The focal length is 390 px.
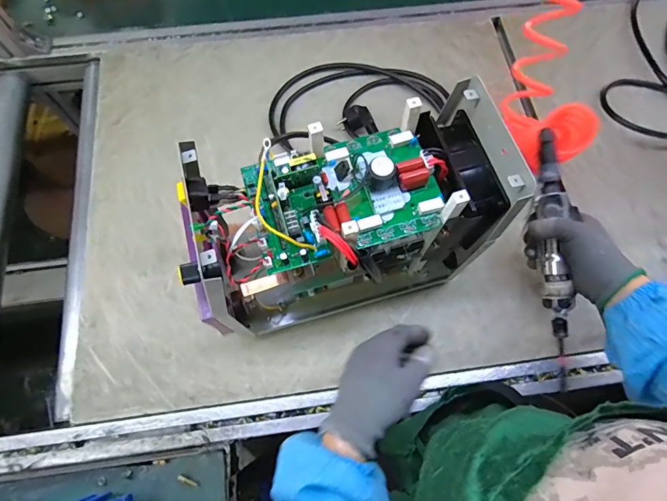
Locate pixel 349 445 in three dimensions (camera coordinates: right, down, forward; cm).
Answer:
(1.3, 15.9, 31.9)

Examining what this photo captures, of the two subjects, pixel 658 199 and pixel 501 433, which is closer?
pixel 501 433

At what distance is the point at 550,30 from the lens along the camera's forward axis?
2.368ft

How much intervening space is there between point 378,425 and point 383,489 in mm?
56

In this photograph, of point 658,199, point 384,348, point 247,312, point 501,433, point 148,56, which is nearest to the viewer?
point 501,433

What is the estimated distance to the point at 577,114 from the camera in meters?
0.477

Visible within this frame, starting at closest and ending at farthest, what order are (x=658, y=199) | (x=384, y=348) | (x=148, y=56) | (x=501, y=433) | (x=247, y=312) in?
(x=501, y=433) < (x=384, y=348) < (x=247, y=312) < (x=658, y=199) < (x=148, y=56)

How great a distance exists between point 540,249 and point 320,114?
384mm

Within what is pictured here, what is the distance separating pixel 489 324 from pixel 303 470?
342 mm

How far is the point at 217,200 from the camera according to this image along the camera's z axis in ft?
1.277

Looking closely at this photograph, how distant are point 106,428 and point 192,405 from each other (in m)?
0.106

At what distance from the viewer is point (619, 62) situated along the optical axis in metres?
0.695

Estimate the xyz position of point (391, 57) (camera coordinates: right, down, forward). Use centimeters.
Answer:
(10.5, -34.7, 70.5)

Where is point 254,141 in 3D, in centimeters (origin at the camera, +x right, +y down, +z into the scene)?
(-12.2, -16.8, 60.4)

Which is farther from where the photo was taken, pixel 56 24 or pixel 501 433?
pixel 56 24

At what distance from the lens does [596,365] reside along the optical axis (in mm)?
515

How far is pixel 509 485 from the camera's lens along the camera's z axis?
0.693 feet

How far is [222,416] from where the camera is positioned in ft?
1.590

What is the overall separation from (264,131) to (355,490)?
502 millimetres

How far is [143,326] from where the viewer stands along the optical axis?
520 millimetres

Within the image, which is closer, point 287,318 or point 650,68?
point 287,318

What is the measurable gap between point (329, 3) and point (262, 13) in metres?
0.130

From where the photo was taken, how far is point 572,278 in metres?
0.464
